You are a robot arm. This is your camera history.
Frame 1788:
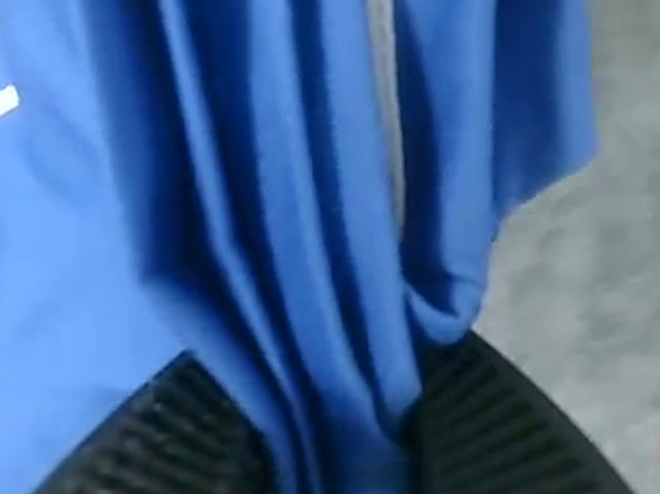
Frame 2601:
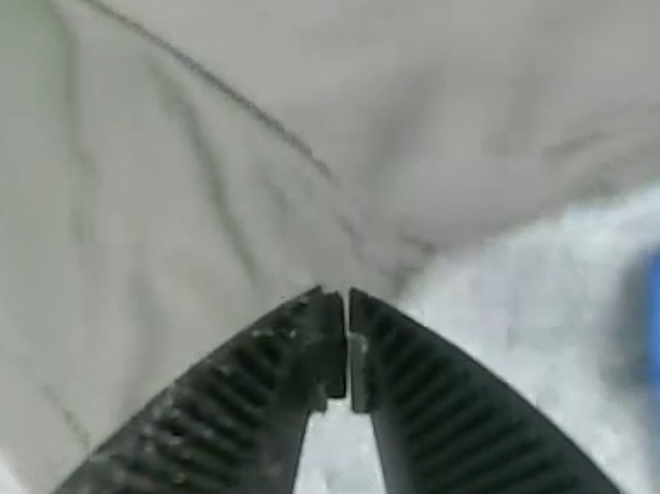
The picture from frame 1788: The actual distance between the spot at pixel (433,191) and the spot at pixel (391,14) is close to 30 millimeters.
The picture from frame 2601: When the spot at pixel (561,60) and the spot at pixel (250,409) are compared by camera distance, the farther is the spot at pixel (561,60).
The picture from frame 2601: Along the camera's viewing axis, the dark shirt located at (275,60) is 132 millimeters out.
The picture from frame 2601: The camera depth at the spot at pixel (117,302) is 160 millimeters.
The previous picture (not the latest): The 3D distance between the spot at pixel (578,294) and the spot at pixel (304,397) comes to 82 millimeters.
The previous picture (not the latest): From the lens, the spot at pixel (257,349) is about 120 millimeters away.
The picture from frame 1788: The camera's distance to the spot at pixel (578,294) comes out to 175 millimeters.
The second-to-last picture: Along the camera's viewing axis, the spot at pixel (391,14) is 127 millimeters out.
